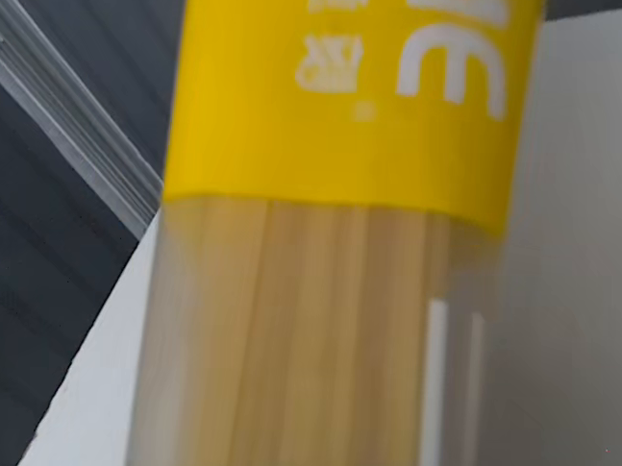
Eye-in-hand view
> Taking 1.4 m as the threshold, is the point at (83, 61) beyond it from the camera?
no
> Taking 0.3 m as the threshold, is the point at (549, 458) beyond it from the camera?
no
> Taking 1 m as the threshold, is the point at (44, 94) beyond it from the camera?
no
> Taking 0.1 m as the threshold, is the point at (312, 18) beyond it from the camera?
no
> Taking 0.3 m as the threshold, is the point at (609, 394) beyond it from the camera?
no
